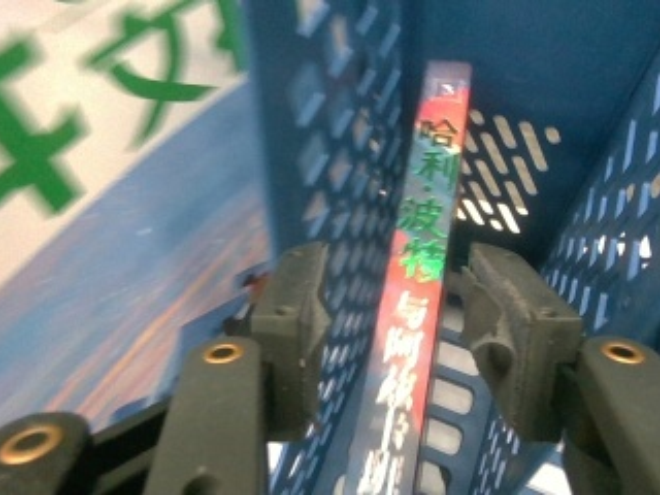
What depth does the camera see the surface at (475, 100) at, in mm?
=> 184
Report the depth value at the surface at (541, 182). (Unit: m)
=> 0.208
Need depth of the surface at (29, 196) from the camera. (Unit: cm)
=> 11.3
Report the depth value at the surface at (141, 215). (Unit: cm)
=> 14.0
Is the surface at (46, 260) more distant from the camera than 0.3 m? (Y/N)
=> N.
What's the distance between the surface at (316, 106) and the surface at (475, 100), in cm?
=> 10.0
